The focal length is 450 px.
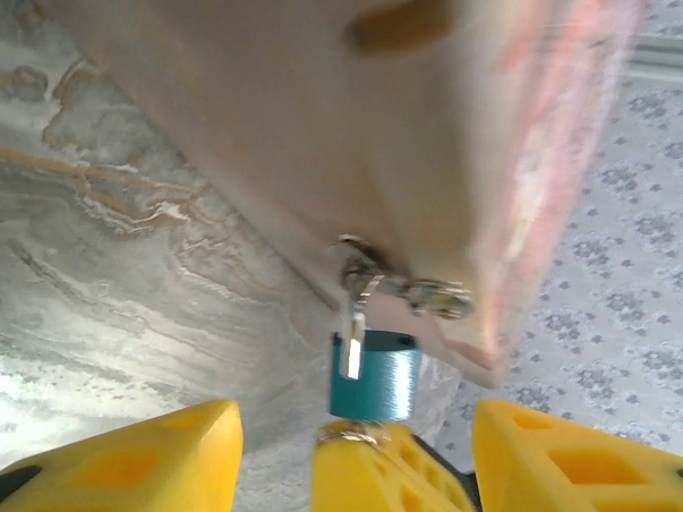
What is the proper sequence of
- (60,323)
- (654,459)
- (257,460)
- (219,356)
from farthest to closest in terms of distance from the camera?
(257,460), (219,356), (60,323), (654,459)

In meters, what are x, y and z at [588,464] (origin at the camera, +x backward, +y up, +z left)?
(-0.069, -0.033, -0.039)

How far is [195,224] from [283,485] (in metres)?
0.178

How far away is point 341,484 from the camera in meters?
0.130

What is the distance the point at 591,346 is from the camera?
618 mm

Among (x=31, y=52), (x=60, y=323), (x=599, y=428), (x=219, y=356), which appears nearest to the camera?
(x=31, y=52)

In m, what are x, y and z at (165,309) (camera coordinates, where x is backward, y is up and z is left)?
(-0.135, -0.016, 0.053)

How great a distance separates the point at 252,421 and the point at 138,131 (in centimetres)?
13.7

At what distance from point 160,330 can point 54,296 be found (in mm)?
35

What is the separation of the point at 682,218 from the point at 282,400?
64.5cm

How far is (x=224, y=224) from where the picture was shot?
14.3cm

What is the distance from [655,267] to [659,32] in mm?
334

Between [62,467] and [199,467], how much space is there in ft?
0.063

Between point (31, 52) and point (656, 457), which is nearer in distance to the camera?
point (656, 457)

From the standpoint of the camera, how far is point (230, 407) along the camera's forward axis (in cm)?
8.7

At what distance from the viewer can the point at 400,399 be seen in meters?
0.128

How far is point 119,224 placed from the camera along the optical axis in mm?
113

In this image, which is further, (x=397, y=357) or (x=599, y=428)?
(x=599, y=428)

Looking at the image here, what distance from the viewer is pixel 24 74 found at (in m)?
0.086

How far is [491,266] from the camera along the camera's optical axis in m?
0.094

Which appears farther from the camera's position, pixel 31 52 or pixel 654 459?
pixel 31 52

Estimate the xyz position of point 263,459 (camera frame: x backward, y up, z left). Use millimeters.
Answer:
(-217, -100, 38)

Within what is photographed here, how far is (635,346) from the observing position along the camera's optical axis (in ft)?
1.954
